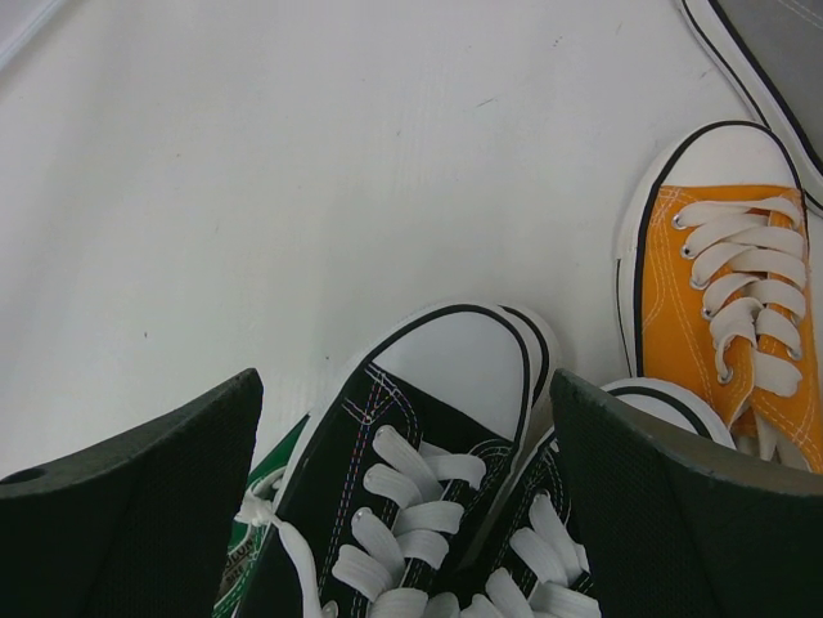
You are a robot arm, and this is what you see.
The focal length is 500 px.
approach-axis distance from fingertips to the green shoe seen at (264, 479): 1.1 cm
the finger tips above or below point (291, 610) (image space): Above
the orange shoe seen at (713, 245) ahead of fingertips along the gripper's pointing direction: 9.8 cm
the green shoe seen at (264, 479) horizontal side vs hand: Left
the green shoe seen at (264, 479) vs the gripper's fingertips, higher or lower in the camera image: Lower
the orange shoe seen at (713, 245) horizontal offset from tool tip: Right: 15.0 cm
